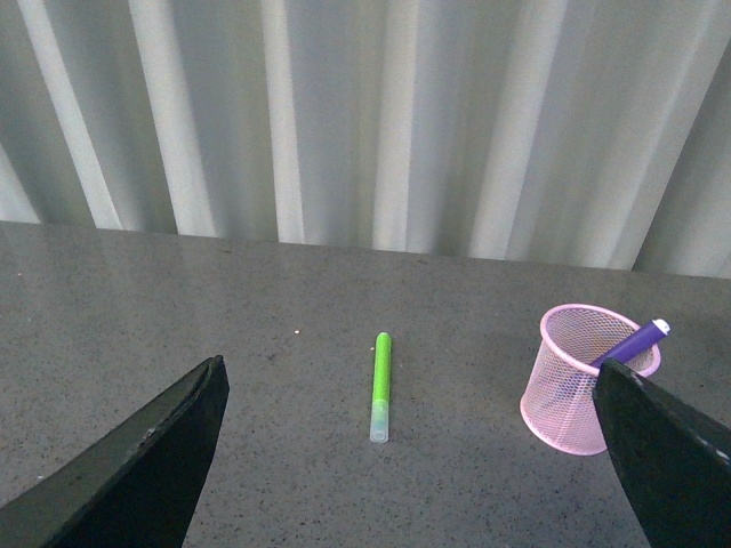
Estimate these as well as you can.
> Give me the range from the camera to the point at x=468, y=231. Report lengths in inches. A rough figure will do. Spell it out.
twenty-seven inches
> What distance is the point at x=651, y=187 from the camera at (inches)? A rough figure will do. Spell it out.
twenty-four inches
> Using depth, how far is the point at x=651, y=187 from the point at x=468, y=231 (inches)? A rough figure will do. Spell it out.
ten inches
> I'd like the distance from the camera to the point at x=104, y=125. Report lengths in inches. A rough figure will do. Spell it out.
twenty-four inches
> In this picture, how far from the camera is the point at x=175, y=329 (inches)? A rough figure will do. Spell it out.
twenty inches
